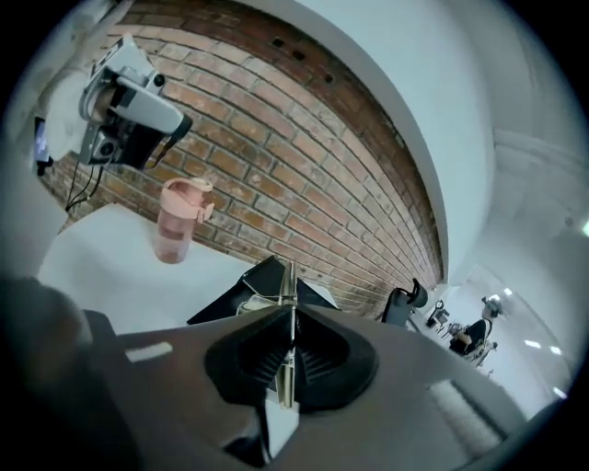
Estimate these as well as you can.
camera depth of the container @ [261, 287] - 27.1 cm
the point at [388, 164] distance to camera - 47.9 cm
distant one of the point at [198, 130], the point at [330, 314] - the point at [198, 130]
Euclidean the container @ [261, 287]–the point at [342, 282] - 63.4 cm
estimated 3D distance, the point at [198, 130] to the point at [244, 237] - 37.3 cm
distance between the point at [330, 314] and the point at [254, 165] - 42.0 cm
